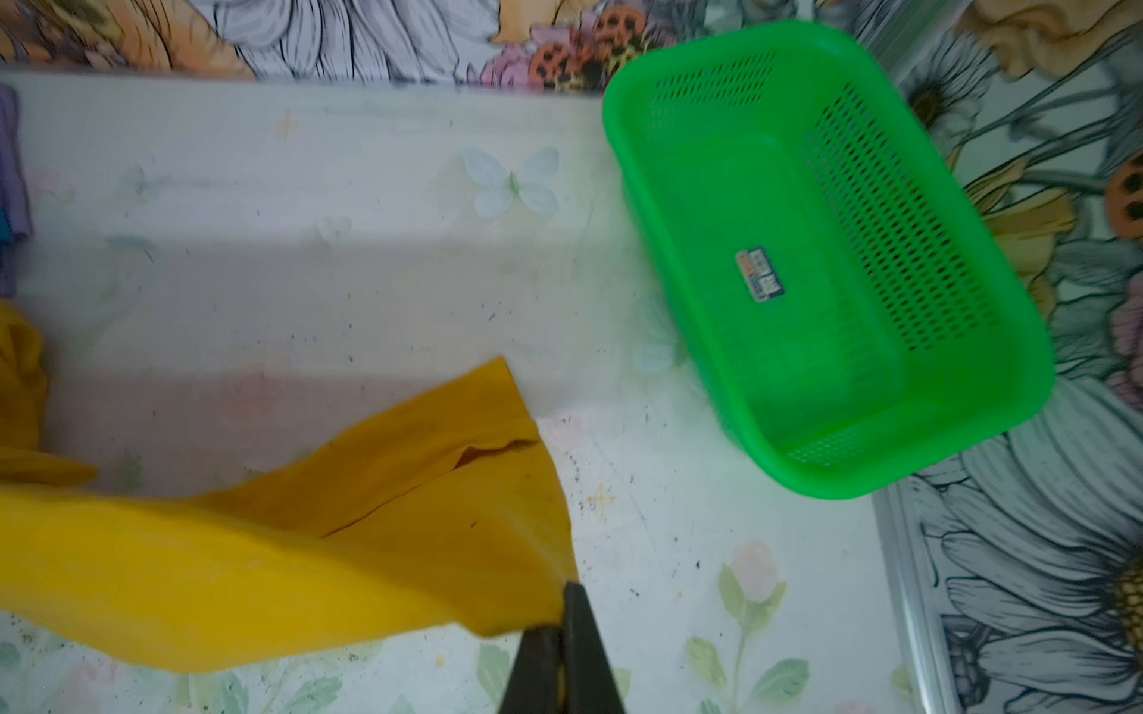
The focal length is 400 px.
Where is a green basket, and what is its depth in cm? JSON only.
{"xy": [863, 328], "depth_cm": 40.2}
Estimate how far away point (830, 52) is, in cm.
37.6
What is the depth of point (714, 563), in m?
0.34
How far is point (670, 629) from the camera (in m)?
0.33
